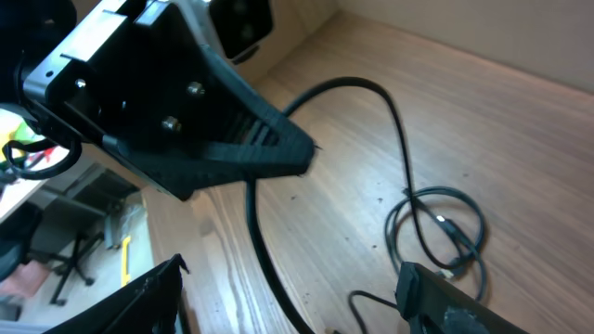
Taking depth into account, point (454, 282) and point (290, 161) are 36.9 cm apart.
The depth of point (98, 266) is 211.6 cm.
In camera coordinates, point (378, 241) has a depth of 46.7 cm.
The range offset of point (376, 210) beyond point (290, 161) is 36.7 cm.
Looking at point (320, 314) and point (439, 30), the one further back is point (439, 30).
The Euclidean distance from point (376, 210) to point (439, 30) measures 38.6 cm.
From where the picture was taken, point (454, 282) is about 39.0 cm away.
